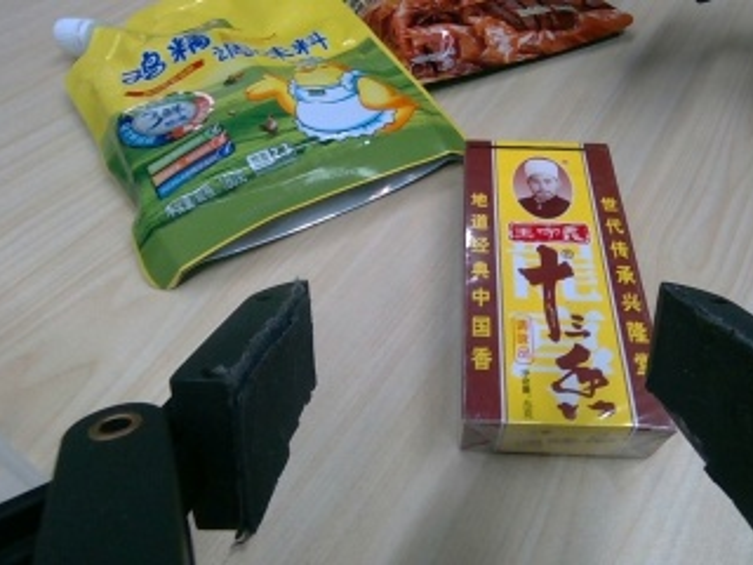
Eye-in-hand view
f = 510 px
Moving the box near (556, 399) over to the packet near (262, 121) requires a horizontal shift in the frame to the left.
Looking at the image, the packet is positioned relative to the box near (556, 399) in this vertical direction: up.
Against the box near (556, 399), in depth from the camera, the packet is farther.
